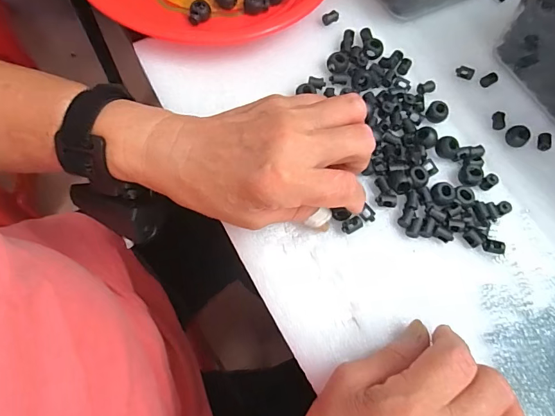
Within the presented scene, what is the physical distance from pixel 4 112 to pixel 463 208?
32.0 centimetres

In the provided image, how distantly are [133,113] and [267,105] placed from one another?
0.278 ft

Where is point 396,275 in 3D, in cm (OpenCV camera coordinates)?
(8.4, 4.7, 28.1)

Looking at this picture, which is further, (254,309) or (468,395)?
(254,309)

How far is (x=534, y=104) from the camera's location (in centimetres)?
33.9

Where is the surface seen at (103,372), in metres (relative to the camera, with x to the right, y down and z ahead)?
(-0.118, 0.112, 0.270)

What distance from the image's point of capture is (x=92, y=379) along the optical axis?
256mm

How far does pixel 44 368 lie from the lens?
8.82 inches

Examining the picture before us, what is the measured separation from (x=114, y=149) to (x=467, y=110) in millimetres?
283

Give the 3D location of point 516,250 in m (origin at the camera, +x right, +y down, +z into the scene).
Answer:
(0.174, 0.031, 0.291)

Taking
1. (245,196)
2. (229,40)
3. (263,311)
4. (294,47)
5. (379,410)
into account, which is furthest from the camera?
(263,311)

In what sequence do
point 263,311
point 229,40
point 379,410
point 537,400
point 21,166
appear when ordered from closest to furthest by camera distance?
point 379,410
point 537,400
point 21,166
point 229,40
point 263,311

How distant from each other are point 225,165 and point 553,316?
0.800 feet

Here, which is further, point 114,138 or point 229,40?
point 229,40

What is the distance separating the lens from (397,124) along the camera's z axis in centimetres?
32.0

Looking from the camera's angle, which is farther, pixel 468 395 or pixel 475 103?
pixel 475 103

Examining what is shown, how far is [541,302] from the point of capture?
0.906ft

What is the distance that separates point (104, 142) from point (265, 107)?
0.332ft

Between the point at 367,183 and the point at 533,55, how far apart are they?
182mm

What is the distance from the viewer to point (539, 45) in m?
0.320

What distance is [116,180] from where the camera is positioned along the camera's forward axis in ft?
0.857

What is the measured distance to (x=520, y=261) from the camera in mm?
288

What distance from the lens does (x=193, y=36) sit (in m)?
0.311
